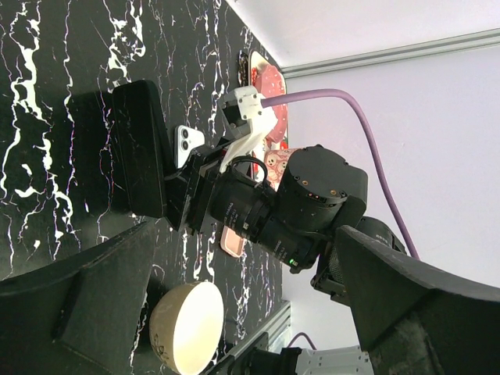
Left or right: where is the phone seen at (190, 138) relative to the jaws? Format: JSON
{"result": "left"}
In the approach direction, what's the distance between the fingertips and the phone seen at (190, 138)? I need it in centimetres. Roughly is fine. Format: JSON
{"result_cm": 29}
